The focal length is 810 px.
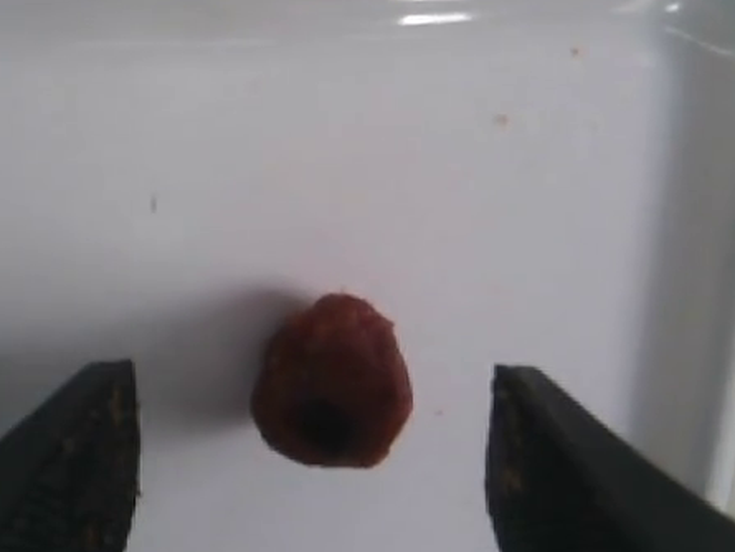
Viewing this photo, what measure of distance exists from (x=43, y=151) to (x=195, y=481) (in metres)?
0.065

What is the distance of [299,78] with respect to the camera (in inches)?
4.98

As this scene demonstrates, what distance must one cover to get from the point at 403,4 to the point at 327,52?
14 mm

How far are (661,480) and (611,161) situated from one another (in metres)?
0.078

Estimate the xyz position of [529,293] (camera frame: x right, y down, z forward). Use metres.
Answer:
(0.031, 0.003, 0.159)

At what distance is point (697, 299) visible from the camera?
17.1cm

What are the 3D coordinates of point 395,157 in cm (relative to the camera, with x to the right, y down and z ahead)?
(0.5, -2.0, 13.8)

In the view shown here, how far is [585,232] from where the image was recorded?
0.158m

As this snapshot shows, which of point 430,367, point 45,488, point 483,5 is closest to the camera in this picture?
point 45,488

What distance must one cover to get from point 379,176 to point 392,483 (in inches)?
2.48

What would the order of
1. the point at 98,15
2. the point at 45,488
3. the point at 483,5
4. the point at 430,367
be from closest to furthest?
the point at 45,488 < the point at 98,15 < the point at 483,5 < the point at 430,367

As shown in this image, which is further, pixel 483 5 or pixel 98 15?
pixel 483 5

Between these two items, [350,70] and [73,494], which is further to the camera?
[350,70]

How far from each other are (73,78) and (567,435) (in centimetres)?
8.2

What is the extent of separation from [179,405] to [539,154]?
0.254 ft

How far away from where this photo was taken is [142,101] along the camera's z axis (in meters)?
0.119

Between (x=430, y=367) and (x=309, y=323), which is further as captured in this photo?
(x=430, y=367)

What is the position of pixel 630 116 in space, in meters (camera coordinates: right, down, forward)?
(0.048, -0.029, 0.151)

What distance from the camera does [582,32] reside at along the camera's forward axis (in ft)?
0.463

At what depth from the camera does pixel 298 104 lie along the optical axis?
0.420 ft

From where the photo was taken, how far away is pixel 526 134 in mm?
145

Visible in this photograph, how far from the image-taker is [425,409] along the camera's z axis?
16.0 cm

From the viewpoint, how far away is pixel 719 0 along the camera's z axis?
0.145 m
